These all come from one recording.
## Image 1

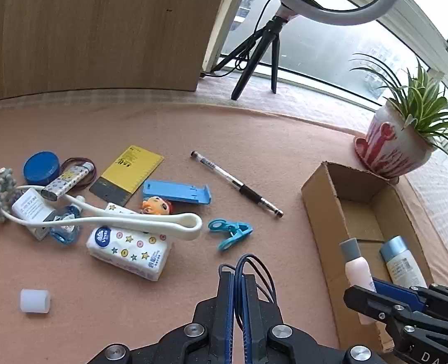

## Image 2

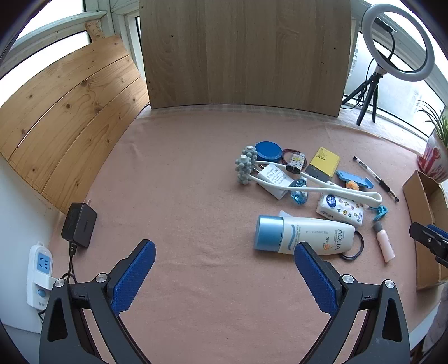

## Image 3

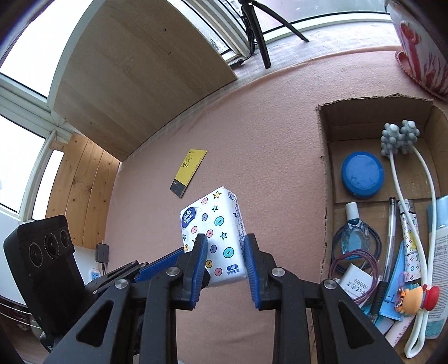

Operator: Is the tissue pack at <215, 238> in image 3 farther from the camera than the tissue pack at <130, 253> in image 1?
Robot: No.
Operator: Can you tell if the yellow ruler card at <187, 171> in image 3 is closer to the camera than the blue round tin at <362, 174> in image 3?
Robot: No.
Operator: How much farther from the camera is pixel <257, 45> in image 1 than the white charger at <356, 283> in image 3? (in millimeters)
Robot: 356
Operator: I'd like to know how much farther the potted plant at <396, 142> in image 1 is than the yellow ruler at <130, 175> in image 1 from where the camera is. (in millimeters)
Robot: 123
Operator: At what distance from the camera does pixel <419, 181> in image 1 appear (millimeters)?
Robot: 610
